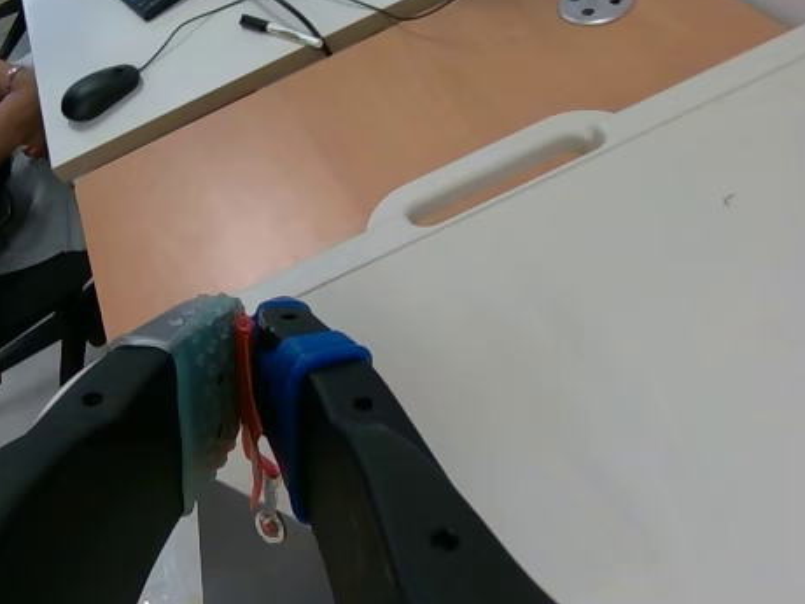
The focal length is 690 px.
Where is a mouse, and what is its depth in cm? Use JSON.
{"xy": [104, 88], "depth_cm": 82.7}
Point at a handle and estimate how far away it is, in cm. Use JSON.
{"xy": [578, 132], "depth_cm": 34.4}
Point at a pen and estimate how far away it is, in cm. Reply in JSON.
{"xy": [247, 21], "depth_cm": 84.4}
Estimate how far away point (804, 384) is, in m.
0.243
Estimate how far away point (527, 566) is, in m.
0.237
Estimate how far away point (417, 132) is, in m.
0.681
